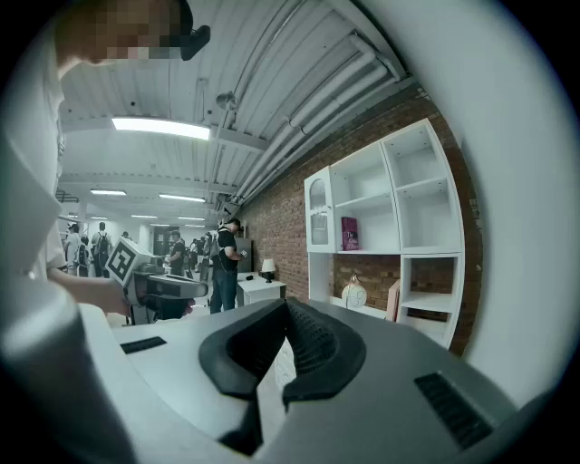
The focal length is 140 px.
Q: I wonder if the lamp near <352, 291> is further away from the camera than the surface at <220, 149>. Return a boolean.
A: False
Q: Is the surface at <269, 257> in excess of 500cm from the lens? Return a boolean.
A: False
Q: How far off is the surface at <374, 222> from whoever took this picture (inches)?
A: About 35.9in.
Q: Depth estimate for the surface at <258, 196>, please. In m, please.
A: About 3.085m.
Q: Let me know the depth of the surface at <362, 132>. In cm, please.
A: About 103.3cm.
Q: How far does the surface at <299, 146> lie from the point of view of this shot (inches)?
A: About 62.1in.
